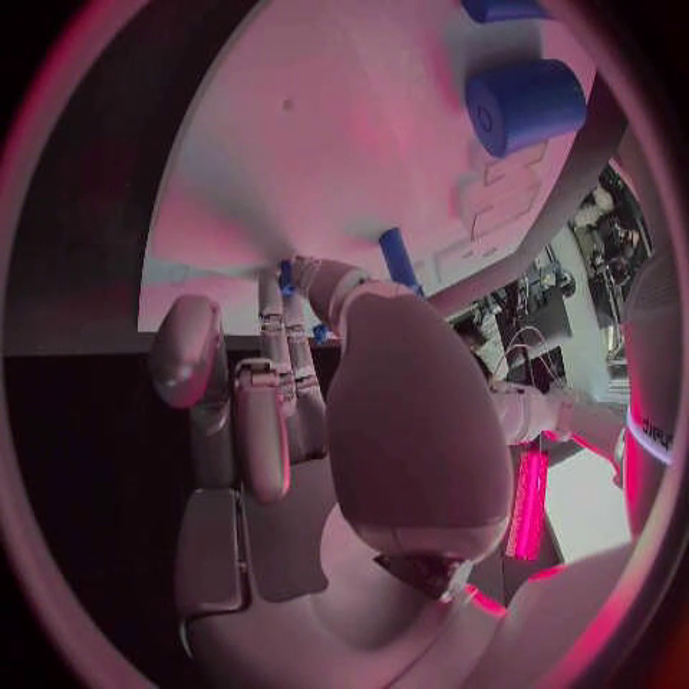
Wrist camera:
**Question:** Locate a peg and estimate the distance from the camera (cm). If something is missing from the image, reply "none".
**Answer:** x=399, y=257, 11.6 centimetres

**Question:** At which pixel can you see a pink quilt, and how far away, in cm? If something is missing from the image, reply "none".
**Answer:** none

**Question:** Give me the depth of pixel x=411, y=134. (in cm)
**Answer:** I'd estimate 7.0 centimetres.

